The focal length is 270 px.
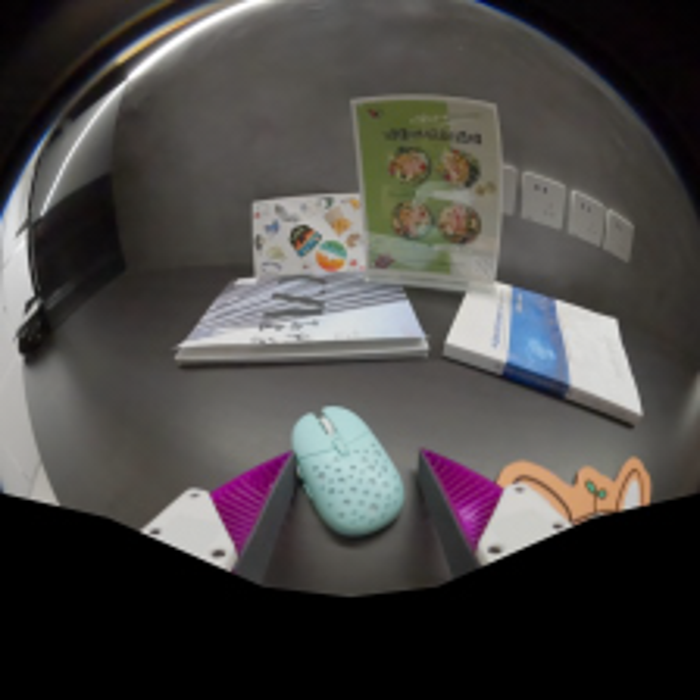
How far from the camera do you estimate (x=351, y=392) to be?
0.26 meters

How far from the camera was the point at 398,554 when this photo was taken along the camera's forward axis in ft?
0.45

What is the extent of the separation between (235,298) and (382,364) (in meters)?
0.26

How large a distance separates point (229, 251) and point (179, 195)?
0.23 metres

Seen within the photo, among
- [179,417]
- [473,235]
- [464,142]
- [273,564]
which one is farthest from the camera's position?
[473,235]

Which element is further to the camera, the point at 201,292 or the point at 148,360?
the point at 201,292

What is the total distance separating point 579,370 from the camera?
0.771 ft

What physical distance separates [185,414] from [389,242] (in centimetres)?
36.0

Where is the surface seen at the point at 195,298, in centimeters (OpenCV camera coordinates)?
(-29.2, -9.5, 44.9)

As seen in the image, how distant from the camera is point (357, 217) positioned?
1.428ft

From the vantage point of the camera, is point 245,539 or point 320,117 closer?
point 245,539

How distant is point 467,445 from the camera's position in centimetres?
20.5

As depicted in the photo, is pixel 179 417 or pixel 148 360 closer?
pixel 179 417

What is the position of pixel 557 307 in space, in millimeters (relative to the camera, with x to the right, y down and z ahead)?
(339, -68, 347)

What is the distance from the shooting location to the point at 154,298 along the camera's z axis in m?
0.47

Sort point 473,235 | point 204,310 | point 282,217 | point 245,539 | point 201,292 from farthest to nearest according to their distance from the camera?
point 201,292 → point 282,217 → point 204,310 → point 473,235 → point 245,539

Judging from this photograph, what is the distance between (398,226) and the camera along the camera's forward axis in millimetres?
377

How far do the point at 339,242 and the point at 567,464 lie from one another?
463 mm

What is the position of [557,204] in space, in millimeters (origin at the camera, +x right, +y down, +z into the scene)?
(363, -253, 316)

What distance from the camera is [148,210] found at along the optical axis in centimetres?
54.0

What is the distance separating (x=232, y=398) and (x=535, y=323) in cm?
38.7

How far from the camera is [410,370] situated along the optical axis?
0.28m

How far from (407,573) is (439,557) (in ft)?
0.08
